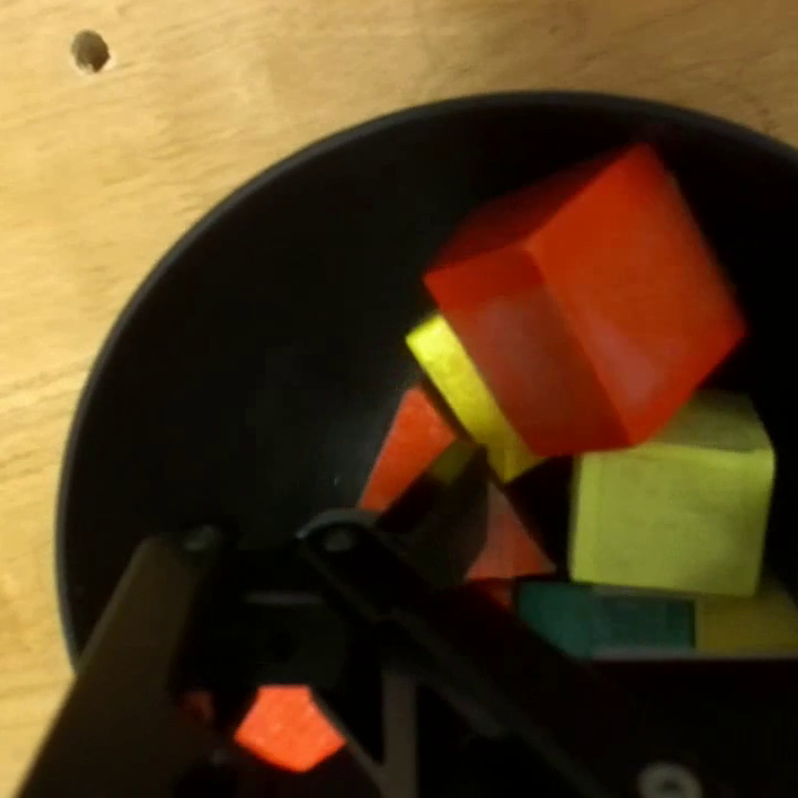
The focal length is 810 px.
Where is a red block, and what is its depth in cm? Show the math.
Pixel: (596, 299)
Endpoints: (528, 191), (653, 434)
Size in the image = √((653 - 528)² + (434 - 191)²) = 273 px
Actual size ≈ 4.5 cm
Distance = focal length × actual size / size in the image = 810 × 4.5 / 273 = 13.4 cm
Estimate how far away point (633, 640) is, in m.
0.16
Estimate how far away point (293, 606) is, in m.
0.11
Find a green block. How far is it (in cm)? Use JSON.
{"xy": [606, 619], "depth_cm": 15.8}
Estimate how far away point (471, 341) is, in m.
0.14
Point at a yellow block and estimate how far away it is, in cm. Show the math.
Pixel: (675, 515)
Endpoints: (572, 482), (770, 499)
Size in the image = √((770 - 572)² + (499 - 482)²) = 199 px
Actual size ≈ 3.5 cm
Distance = focal length × actual size / size in the image = 810 × 3.5 / 199 = 14.2 cm
